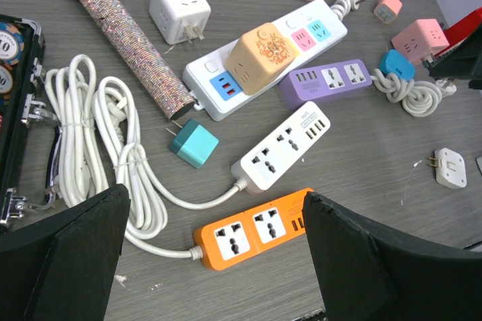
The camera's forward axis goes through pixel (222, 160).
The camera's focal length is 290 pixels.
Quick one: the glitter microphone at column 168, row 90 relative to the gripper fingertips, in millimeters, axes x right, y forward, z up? -59, 182, 99
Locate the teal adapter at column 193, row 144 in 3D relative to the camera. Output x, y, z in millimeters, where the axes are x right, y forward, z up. -33, 334, 20
